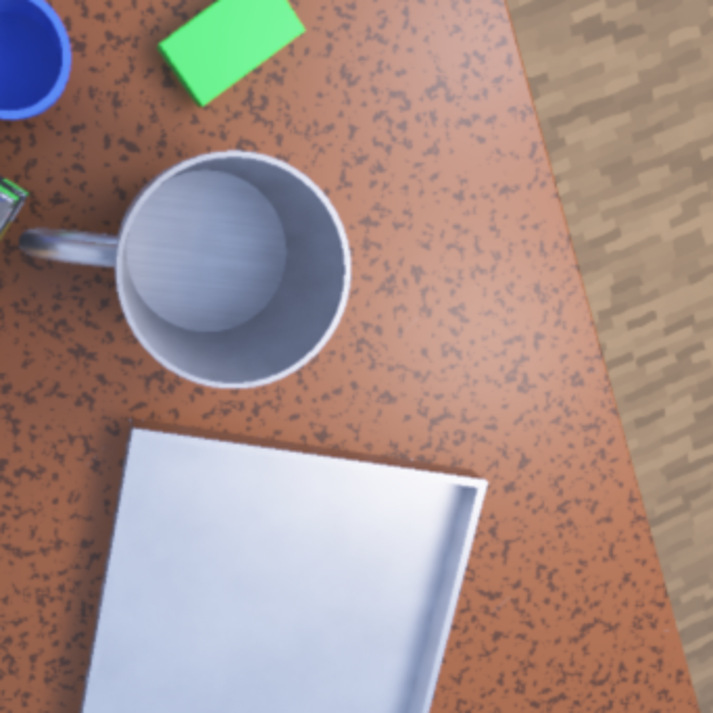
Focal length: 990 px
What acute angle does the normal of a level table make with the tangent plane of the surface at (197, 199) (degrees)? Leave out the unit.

90

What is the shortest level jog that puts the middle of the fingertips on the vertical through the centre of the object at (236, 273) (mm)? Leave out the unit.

47

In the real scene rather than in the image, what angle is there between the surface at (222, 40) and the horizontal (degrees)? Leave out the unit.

0

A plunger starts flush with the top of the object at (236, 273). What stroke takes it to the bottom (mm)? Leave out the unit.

105

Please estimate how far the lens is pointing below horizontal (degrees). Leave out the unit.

72

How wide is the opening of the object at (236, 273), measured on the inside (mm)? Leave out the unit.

95

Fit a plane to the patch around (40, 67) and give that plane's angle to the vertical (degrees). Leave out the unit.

90

